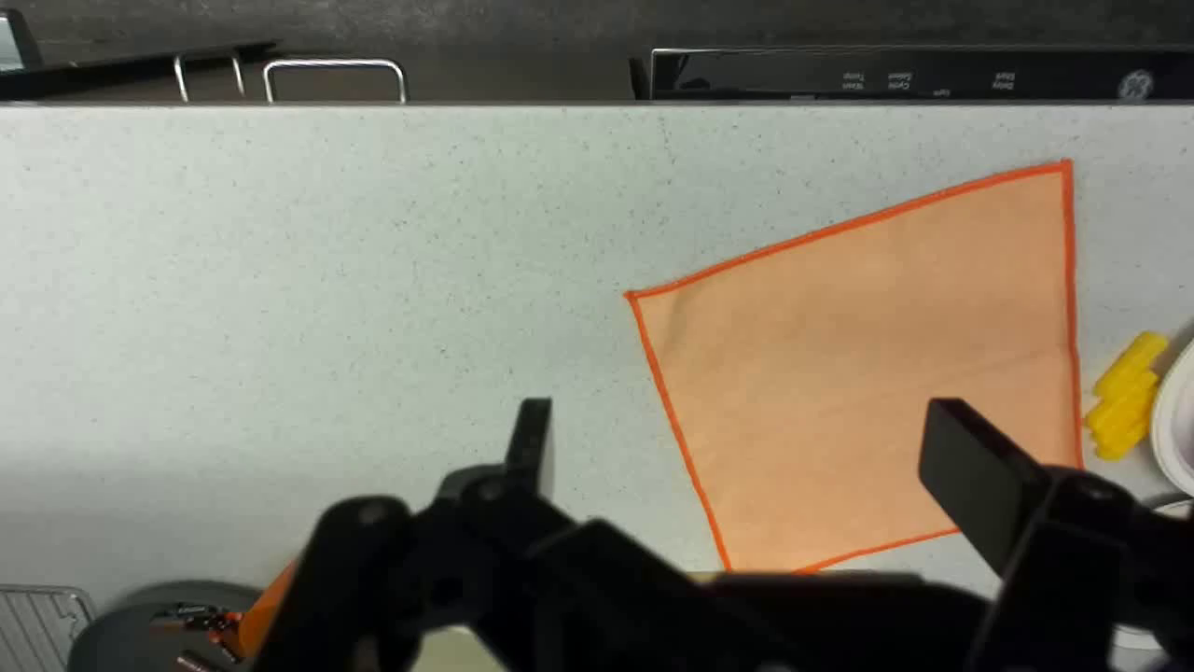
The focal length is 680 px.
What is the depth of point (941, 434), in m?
0.150
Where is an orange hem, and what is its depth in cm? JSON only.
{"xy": [1063, 166], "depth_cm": 41.4}
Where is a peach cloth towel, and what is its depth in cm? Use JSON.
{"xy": [897, 309], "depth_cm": 45.8}
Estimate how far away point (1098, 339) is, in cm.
46.4
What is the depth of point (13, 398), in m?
0.517
